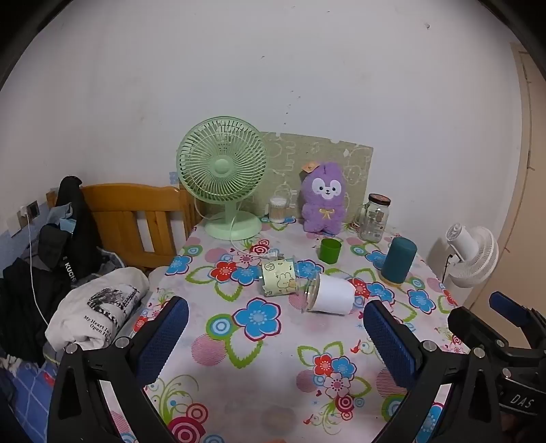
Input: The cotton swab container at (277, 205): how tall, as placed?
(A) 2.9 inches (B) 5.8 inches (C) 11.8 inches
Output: (A) 2.9 inches
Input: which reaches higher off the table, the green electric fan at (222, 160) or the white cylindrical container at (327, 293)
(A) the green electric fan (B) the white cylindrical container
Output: (A) the green electric fan
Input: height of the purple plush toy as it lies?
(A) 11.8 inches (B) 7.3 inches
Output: (B) 7.3 inches
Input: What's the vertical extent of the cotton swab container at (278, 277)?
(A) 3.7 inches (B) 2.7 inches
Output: (B) 2.7 inches
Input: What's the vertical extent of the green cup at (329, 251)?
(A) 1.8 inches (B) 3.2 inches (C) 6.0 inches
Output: (A) 1.8 inches
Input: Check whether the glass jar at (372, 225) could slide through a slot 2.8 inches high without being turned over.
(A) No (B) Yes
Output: (A) No
